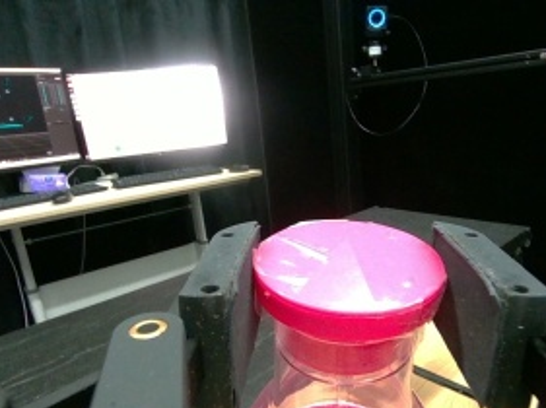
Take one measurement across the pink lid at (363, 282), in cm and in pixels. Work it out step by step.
Actual span ≈ 3.6 cm
Opposite edges: (256, 273), (441, 290)
Apparent span = √((441 - 256)² + (290 - 273)²) = 186 px
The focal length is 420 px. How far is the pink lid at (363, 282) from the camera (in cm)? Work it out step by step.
Distance from the camera = focal length × actual span / apparent span = 420 × 3.6 / 186 = 8.1 cm
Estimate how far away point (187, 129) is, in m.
1.88
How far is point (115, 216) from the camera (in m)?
1.86
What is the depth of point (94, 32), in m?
1.86
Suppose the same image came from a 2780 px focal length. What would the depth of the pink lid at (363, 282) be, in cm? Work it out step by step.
Distance from the camera = focal length × actual span / apparent span = 2780 × 3.6 / 186 = 53.8 cm
